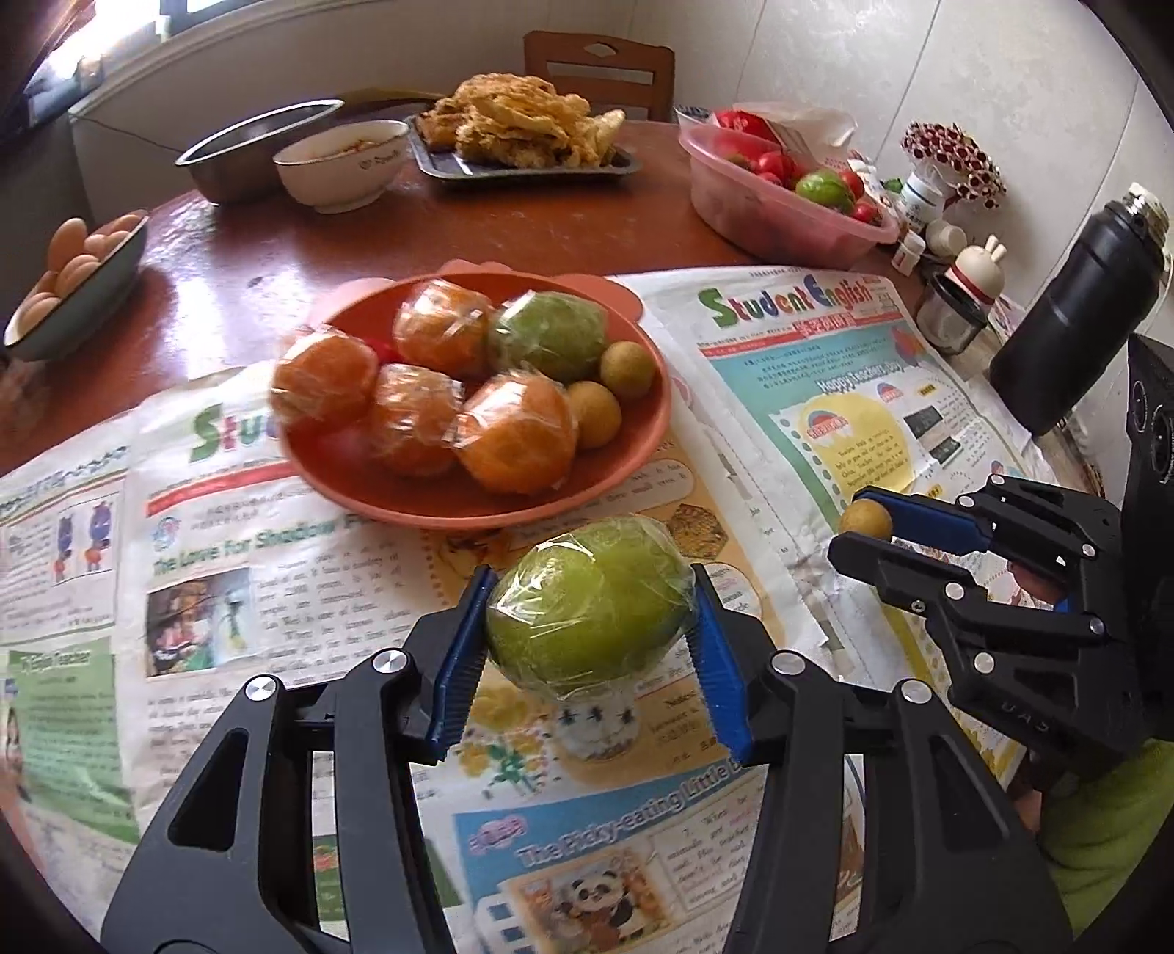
Distance between the green fruit near (593, 607) and the orange plate near (336, 465) please
1. 0.166 m
2. 0.110 m
3. 0.073 m
4. 0.249 m
2
I'd like the distance from the camera to the orange plate near (336, 465).
1. 0.223 m
2. 0.145 m
2
Range to the green fruit near (593, 607)?
1. 0.009 m
2. 0.042 m
3. 0.091 m
4. 0.019 m
3
